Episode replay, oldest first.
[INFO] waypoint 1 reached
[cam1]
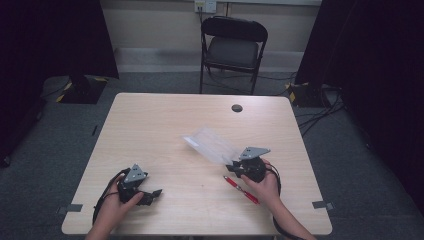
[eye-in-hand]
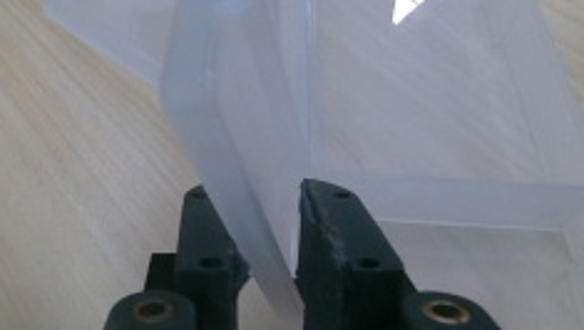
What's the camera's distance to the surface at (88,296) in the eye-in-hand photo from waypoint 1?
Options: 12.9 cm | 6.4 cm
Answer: 12.9 cm
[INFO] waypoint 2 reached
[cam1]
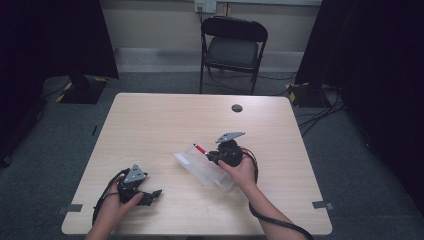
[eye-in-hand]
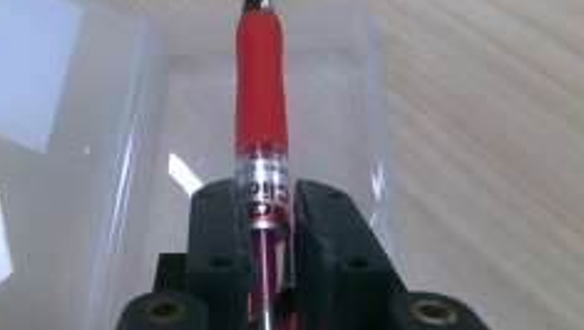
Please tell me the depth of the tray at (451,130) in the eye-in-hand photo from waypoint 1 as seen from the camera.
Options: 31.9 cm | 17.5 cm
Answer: 17.5 cm
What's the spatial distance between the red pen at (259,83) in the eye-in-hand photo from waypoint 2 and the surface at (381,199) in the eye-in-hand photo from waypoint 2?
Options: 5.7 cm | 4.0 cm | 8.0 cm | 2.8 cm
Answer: 5.7 cm
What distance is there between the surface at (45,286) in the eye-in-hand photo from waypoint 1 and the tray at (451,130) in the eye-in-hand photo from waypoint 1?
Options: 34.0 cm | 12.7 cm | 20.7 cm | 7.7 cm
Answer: 12.7 cm
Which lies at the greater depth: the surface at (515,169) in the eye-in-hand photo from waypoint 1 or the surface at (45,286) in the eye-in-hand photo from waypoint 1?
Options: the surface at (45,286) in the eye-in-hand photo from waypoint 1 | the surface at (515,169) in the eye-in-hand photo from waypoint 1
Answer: the surface at (515,169) in the eye-in-hand photo from waypoint 1
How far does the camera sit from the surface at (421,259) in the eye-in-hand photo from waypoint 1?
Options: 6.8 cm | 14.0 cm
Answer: 14.0 cm
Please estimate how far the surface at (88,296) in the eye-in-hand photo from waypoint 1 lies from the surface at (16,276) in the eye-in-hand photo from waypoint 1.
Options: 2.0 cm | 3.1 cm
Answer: 2.0 cm
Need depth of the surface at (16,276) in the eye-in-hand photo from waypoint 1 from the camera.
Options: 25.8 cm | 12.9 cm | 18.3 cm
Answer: 12.9 cm
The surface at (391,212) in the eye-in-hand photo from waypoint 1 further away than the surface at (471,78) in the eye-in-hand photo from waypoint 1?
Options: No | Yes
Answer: No
